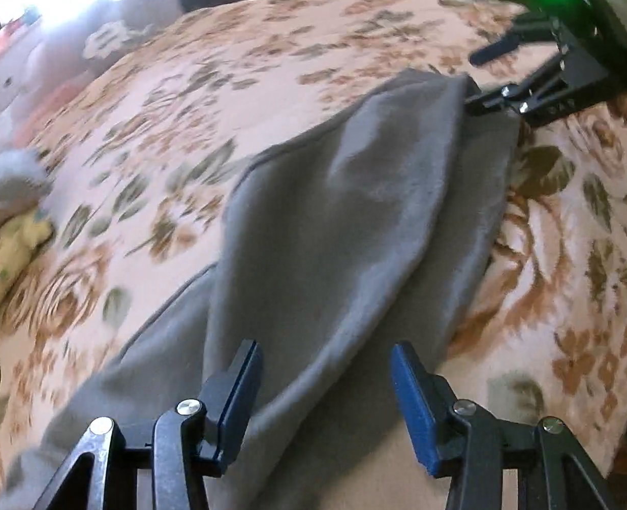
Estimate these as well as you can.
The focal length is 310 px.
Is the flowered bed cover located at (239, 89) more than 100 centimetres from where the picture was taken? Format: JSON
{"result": false}

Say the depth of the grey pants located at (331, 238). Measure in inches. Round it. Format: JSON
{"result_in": 8}

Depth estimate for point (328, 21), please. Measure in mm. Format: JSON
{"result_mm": 544}

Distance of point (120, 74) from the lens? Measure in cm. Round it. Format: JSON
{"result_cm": 84}

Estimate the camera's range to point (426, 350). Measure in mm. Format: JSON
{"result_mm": 164}

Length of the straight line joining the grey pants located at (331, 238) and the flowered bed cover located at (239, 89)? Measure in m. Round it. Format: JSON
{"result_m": 0.36}

